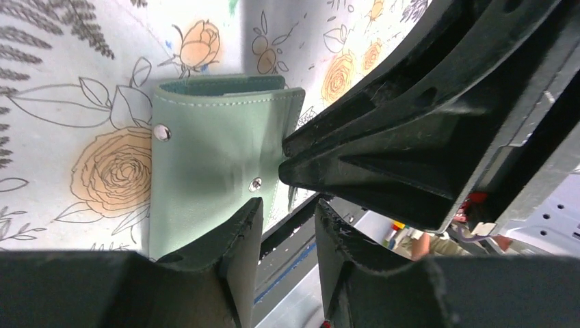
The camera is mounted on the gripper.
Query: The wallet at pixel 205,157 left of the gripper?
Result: yes
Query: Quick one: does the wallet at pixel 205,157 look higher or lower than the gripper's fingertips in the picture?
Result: higher
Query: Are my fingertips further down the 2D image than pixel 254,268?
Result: no
